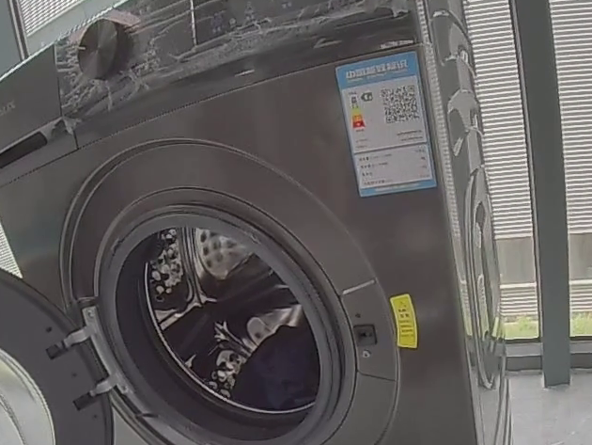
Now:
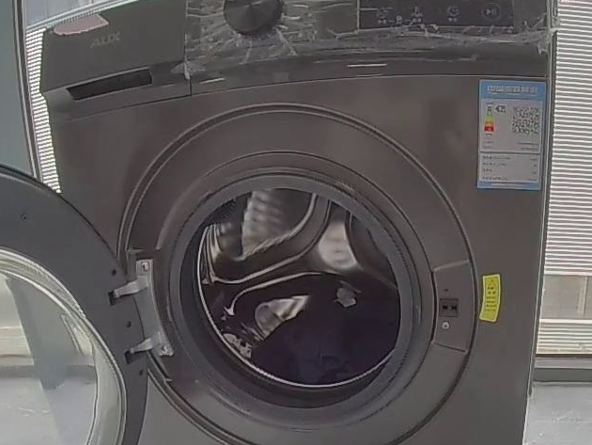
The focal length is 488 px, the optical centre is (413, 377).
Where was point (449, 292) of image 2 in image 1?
[362, 317]
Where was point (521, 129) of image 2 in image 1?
[396, 116]
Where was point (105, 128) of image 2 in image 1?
[26, 190]
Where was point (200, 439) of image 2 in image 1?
out of view
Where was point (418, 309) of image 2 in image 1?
[335, 338]
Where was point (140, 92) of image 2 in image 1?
[42, 154]
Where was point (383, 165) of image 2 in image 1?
[259, 187]
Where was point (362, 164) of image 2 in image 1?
[239, 190]
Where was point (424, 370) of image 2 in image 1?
[355, 402]
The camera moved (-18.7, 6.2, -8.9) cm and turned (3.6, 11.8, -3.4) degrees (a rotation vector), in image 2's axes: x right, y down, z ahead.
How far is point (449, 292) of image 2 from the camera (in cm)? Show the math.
Match in image 1: (362, 317)
Lens distortion: small
With the camera's turn undone = (362, 317) rotated by (-3.6, -11.8, 3.4) degrees = (260, 340)
Parallax in x = 260 - 449 = -189 px
Pixels from centre = 260 - 413 = -153 px
Depth = (focal length · move right - pixels from centre · move ahead) / parallax = (488 · (-18.7) - (-153) · (-8.9)) / (-189) = (-9125.6 - 1361.7) / (-189) = -10487.3 / (-189) = 55.5 cm
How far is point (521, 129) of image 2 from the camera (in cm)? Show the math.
Match in image 1: (396, 116)
Lens distortion: too large to triangulate
Estimated depth ≈ 45.8 cm
